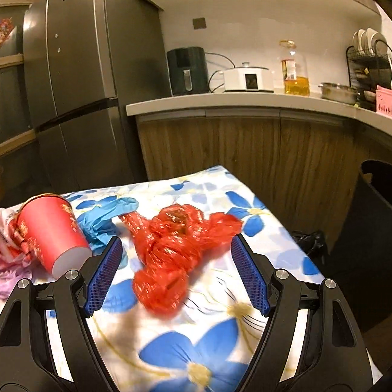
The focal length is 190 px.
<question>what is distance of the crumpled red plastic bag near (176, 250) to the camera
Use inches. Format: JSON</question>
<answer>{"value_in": 6}</answer>
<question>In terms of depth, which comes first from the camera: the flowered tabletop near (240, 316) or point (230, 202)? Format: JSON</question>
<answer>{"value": "flowered tabletop near (240, 316)"}</answer>
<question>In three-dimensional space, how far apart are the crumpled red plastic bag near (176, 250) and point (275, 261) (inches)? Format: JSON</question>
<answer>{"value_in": 5}</answer>
